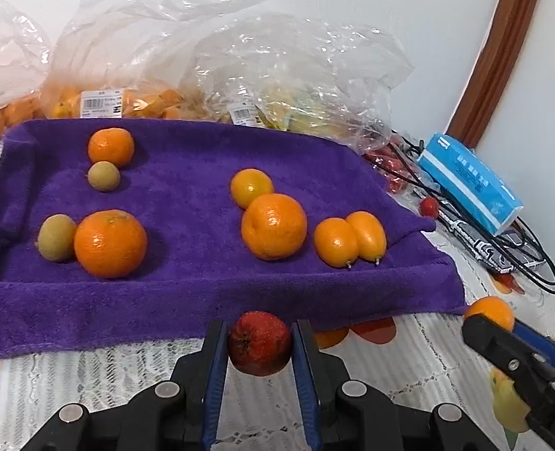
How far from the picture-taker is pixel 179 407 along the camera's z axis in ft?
0.225

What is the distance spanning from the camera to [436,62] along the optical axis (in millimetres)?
503

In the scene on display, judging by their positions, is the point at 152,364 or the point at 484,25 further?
the point at 484,25

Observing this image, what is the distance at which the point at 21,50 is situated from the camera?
175mm

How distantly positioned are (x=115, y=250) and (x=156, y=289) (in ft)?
0.132

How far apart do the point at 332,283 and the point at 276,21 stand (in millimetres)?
242

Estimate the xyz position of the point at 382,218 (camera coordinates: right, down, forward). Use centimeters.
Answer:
(9.1, -0.7, 26.7)

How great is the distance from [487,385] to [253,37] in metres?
0.365

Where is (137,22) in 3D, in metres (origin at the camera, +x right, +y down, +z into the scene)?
(-0.126, -0.193, 0.231)

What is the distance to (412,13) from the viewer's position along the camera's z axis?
0.427 meters

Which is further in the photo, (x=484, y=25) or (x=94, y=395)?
(x=484, y=25)

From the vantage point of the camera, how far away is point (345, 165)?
328mm

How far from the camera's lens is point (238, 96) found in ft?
1.036

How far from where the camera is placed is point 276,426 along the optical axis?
0.422 feet

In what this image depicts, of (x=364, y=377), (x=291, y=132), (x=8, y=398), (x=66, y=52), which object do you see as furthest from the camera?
(x=291, y=132)

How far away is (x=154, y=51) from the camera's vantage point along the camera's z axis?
0.273 m

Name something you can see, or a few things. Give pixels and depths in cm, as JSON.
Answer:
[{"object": "small red fruit", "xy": [259, 343], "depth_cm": 10.4}, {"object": "purple towel", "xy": [186, 297], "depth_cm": 13.6}]

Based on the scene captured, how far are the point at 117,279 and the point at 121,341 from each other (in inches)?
1.61
